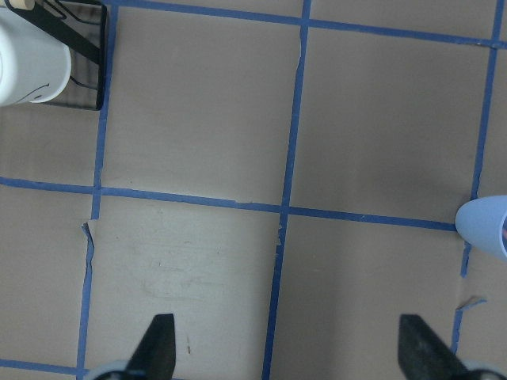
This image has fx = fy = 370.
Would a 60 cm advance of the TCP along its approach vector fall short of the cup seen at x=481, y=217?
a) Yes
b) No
b
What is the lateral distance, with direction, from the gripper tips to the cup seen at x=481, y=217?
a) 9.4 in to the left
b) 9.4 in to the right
b
